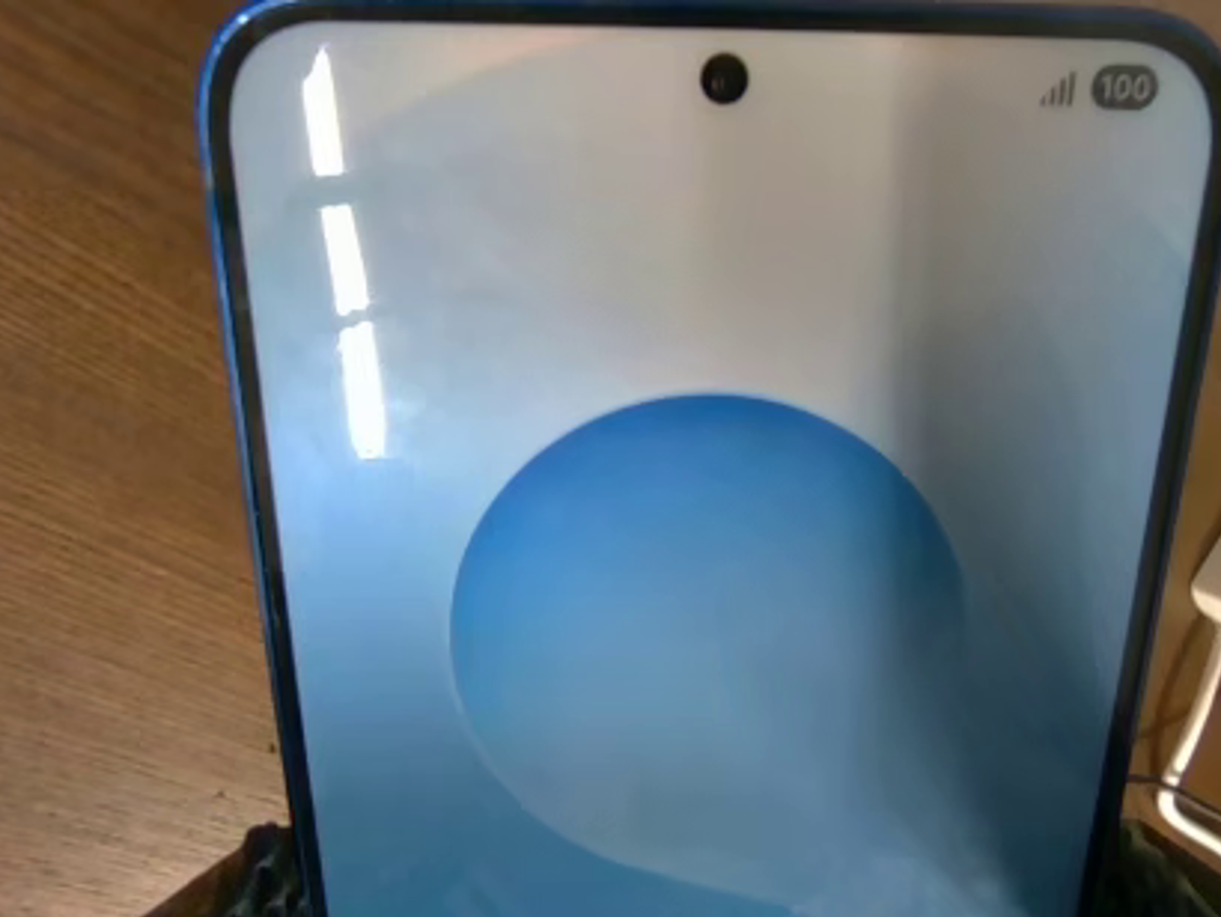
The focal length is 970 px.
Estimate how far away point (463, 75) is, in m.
0.069
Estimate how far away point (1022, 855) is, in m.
0.089
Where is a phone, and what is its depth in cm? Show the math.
Location: (722, 284)
Opposite edges: (254, 535), (1165, 535)
Apparent size = 1165 - 254 = 911 px
Real size ≈ 7.5 cm
Distance from the camera = focal length · real size / apparent size = 970 · 7.5 / 911 = 8.0 cm
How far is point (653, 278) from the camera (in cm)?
7.4
